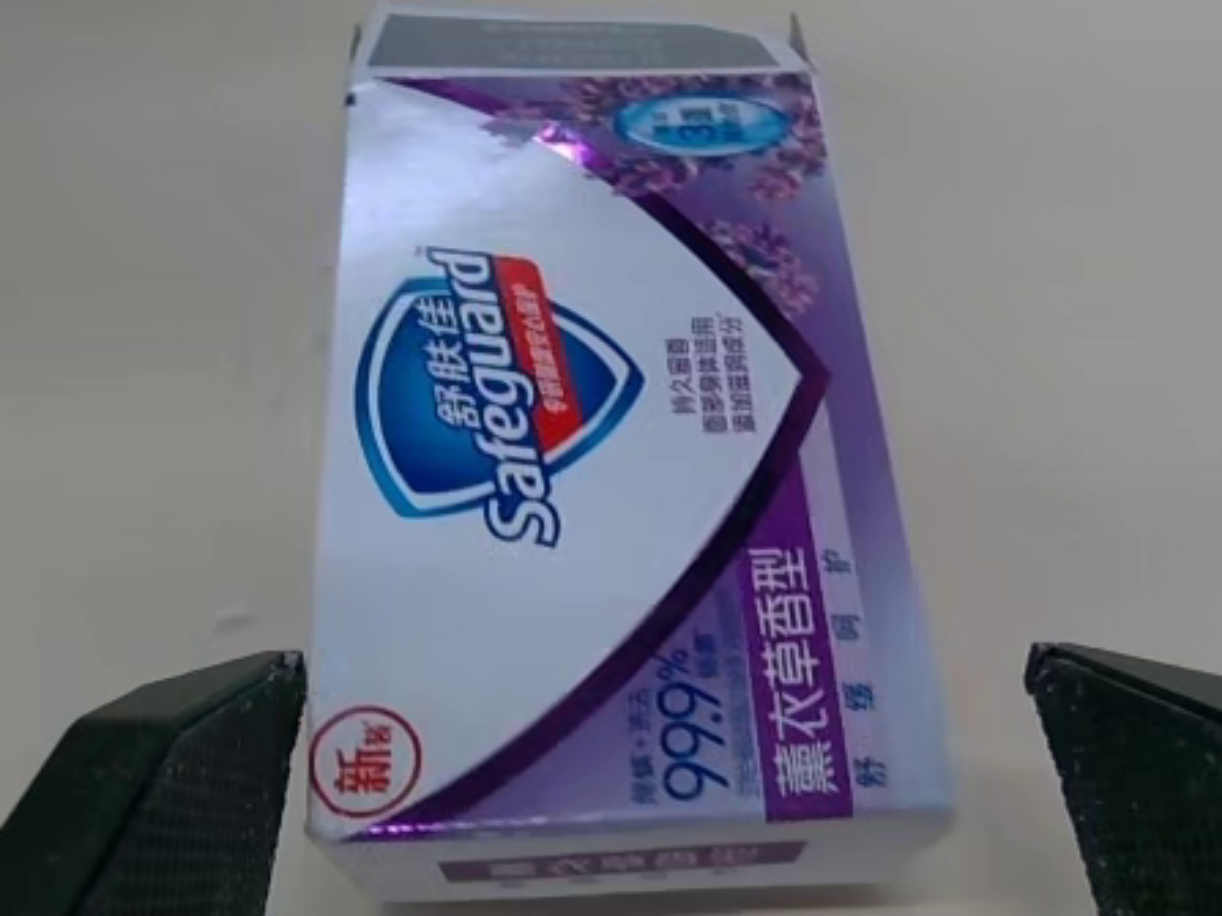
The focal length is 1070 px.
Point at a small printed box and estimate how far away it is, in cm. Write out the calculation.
Location: (624, 652)
Opposite edges: (326, 455), (887, 455)
Size in the image = 887 − 326 = 561 px
Physical size ≈ 5.7 cm
Depth = focal length × physical size / size in the image = 1070 × 5.7 / 561 = 10.9 cm
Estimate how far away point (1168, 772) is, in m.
0.08
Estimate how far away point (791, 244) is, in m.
0.12
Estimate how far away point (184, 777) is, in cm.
7.5
